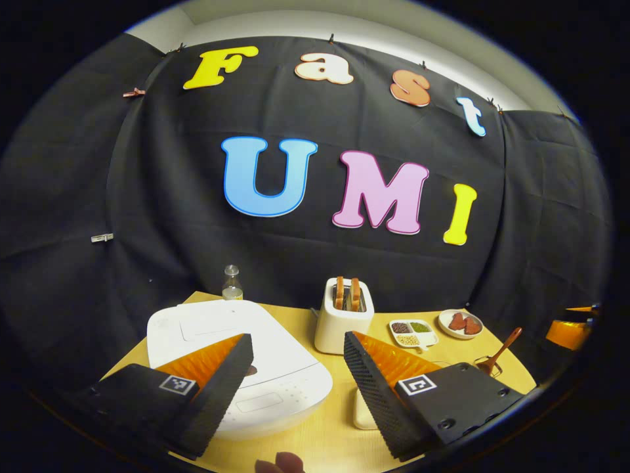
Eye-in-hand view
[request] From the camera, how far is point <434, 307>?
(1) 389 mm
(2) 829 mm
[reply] 2
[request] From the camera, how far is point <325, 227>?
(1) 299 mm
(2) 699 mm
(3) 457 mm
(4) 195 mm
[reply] 2
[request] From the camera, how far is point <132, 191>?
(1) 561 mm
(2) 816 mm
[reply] 1
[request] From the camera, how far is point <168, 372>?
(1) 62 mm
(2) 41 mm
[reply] 1
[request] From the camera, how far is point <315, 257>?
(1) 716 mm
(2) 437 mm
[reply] 1
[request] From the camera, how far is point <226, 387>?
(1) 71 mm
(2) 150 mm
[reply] 1
